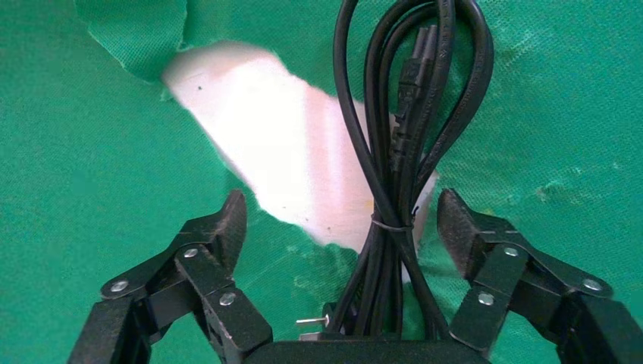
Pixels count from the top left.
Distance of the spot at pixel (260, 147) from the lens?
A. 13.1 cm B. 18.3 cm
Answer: B. 18.3 cm
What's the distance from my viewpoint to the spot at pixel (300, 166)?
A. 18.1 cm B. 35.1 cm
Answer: A. 18.1 cm
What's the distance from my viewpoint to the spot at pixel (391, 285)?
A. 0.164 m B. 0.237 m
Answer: A. 0.164 m
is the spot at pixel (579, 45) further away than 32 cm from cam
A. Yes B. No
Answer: B. No
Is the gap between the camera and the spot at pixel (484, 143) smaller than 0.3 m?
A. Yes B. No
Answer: A. Yes
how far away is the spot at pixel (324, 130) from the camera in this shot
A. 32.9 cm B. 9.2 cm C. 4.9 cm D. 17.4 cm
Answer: D. 17.4 cm
